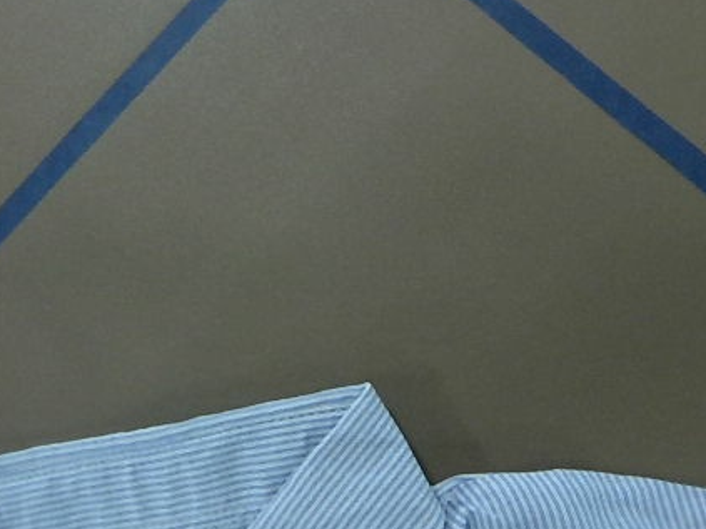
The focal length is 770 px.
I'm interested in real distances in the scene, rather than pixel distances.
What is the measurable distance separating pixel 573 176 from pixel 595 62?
3.9 centimetres

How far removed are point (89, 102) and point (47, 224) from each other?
46 mm

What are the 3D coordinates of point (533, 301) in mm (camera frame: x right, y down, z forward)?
(58, 12, 249)

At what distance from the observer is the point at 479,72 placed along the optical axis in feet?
0.847

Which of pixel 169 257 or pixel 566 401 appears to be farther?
pixel 169 257

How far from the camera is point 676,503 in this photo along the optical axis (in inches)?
9.19

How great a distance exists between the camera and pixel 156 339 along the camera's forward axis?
0.262 m

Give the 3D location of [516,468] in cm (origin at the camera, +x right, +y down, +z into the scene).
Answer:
(5.1, 6.4, 24.4)

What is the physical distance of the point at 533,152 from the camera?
253 millimetres

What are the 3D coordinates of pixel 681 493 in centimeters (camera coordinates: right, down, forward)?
(9.8, 6.8, 23.3)

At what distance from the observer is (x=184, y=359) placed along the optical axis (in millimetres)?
260

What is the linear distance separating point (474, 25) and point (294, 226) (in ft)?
0.300

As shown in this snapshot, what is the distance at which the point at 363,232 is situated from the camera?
25.7 cm

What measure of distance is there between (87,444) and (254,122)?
0.403 feet

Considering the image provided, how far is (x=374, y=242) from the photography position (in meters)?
0.257

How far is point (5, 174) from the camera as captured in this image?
0.275 m

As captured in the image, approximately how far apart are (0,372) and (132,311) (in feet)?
0.170

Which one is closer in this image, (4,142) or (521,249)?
(521,249)

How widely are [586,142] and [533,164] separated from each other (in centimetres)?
1.8

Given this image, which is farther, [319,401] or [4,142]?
[4,142]

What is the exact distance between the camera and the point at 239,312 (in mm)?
260
